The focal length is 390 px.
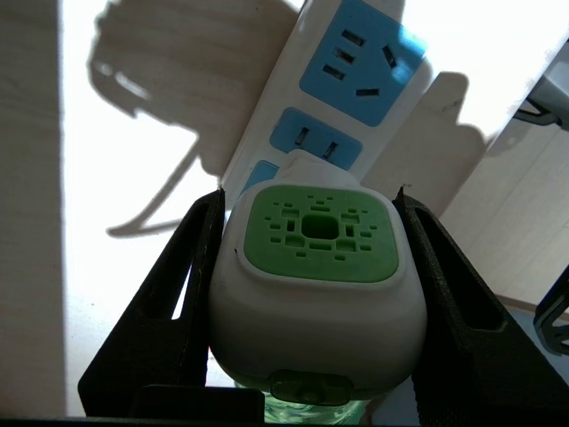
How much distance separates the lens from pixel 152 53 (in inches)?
6.56

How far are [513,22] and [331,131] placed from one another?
83 millimetres

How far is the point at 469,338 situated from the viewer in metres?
0.071

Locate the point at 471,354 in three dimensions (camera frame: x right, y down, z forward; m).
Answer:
(0.033, 0.025, 0.068)

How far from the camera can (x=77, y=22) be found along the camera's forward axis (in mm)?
161

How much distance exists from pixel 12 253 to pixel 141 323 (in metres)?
0.224

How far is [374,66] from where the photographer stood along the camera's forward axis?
16.4 centimetres

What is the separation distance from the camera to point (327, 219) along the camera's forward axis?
92 millimetres

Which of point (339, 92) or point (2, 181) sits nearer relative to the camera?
point (339, 92)

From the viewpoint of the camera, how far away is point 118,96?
17.8cm

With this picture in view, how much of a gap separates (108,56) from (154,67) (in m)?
0.021

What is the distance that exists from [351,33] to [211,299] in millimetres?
126

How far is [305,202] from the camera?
0.095 m

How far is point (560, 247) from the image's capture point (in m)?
1.286

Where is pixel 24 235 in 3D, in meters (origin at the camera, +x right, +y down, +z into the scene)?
(-0.161, 0.013, 0.232)

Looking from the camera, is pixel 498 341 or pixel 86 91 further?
pixel 86 91

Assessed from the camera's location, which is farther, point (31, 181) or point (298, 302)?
point (31, 181)

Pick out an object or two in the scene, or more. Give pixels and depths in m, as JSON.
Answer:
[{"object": "power strip", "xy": [344, 76], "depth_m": 0.166}]
